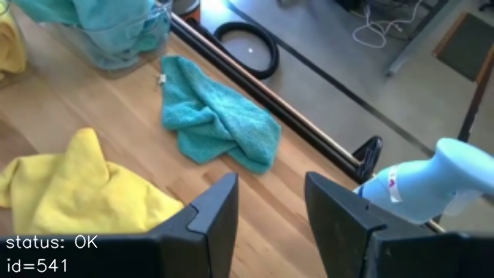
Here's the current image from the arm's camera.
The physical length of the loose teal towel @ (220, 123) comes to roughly 0.235 metres.
